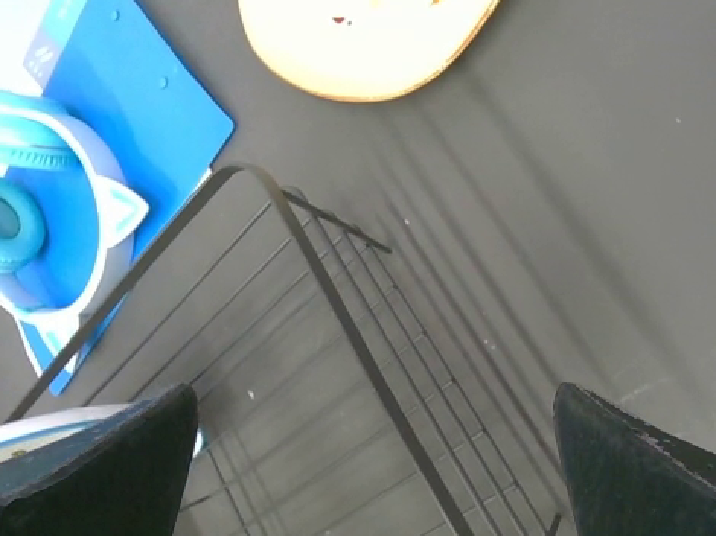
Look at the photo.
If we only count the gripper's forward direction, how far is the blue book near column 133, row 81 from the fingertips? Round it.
14 in
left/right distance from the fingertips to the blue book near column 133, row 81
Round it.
Left: 8 in
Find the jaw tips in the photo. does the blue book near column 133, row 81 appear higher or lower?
Higher
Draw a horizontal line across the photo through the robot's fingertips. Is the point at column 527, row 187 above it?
Yes
